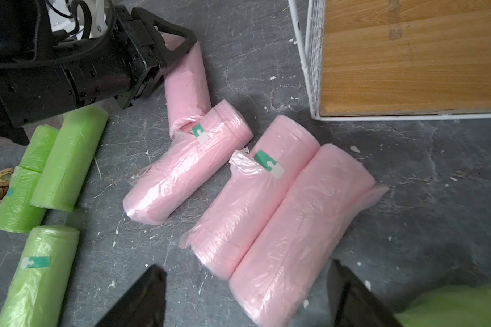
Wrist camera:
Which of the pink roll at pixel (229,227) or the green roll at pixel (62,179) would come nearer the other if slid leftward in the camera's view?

The pink roll.

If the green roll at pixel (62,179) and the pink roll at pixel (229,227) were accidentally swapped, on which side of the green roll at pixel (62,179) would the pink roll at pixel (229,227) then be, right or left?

Left.

